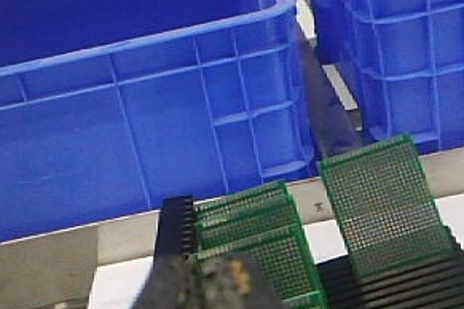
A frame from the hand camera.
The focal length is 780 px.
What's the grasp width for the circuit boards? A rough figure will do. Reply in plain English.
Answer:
I'd say 6 centimeters.
